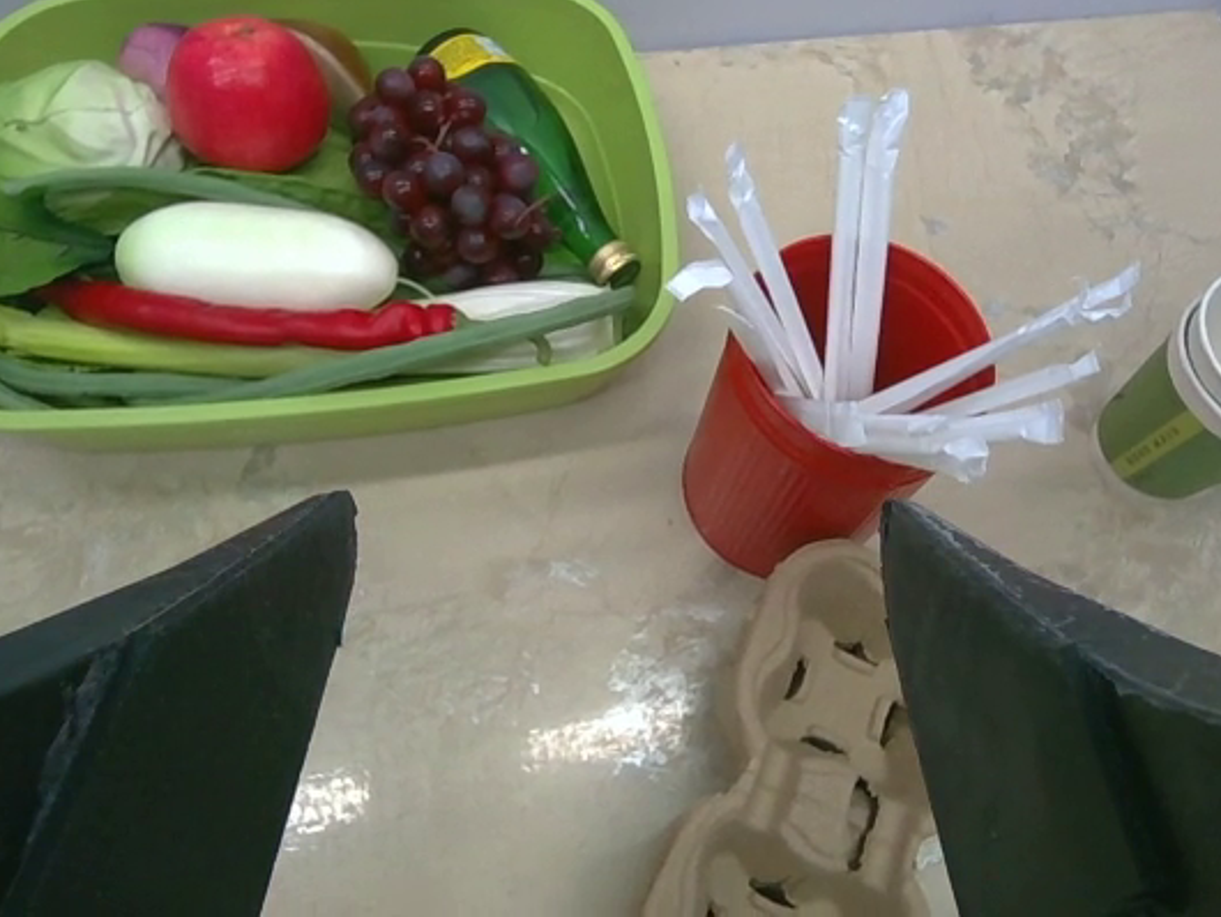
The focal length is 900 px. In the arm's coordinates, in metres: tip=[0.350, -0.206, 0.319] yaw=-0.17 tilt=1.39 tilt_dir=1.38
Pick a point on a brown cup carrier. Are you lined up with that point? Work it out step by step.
Brown cup carrier: pixel (821, 830)
Going straight down, the gripper lands at: (575, 769)
Gap right in the image: about 0.090 m
Gap up in the image: about -0.031 m
Image right, in the arm's axes = (cos(yaw), sin(yaw)) = (cos(-0.17), sin(-0.17)) = (0.986, -0.169)
Image up, in the arm's axes = (-sin(yaw), cos(yaw)) = (0.169, 0.986)
Move = gap right * image right + gap up * image up = 0.090 * (0.986, -0.169) + (-0.031) * (0.169, 0.986) = (0.084, -0.046) m
Target = tip + move = (0.350, -0.206) + (0.084, -0.046) = (0.434, -0.252) m
Distance to move = sqrt(0.084^2 + (-0.046)^2) = 0.096 m
Lined up (within 0.02 m)? 0.096 >= 0.02, so no
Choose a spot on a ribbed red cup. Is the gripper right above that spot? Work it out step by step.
Ribbed red cup: pixel (770, 489)
Going straight down, the gripper lands at: (575, 769)
Gap right in the image: about 0.076 m
Gap up in the image: about 0.097 m
Image right, in the arm's axes = (cos(yaw), sin(yaw)) = (cos(-0.17), sin(-0.17)) = (0.986, -0.169)
Image up, in the arm's axes = (-sin(yaw), cos(yaw)) = (0.169, 0.986)
Move = gap right * image right + gap up * image up = 0.076 * (0.986, -0.169) + 0.097 * (0.169, 0.986) = (0.091, 0.083) m
Target = tip + move = (0.350, -0.206) + (0.091, 0.083) = (0.441, -0.123) m
Distance to move = sqrt(0.091^2 + 0.083^2) = 0.123 m
Lined up (within 0.02 m)? 0.123 >= 0.02, so no
